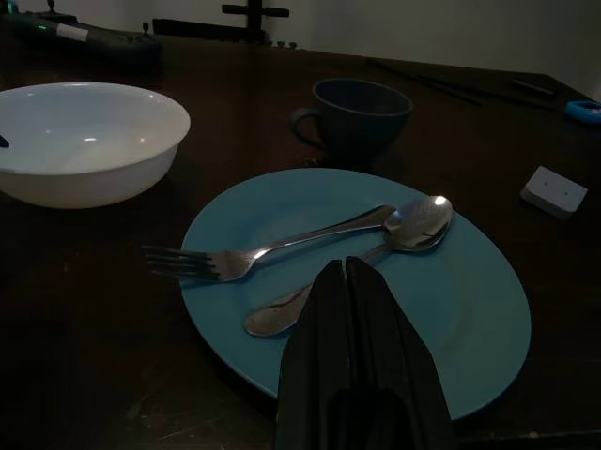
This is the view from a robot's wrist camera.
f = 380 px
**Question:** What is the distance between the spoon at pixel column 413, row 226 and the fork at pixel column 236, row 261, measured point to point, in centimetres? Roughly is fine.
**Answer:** 13 cm

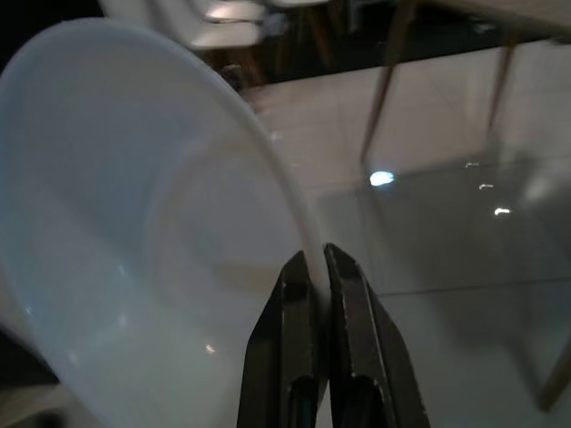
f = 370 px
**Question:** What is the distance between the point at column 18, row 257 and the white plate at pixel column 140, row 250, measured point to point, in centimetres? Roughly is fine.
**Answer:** 4 cm

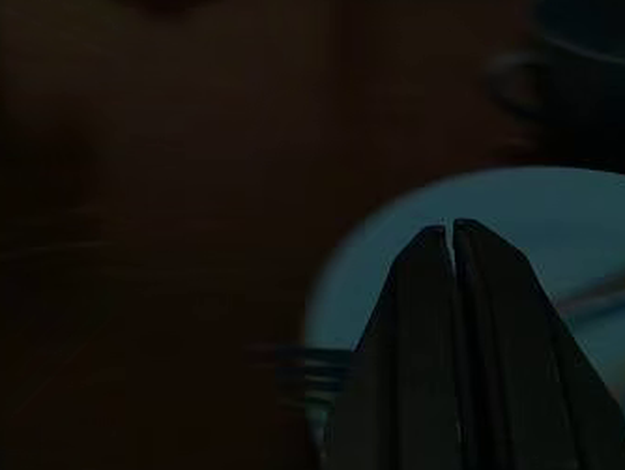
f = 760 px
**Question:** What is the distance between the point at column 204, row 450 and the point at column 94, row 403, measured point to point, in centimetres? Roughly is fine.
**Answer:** 4 cm

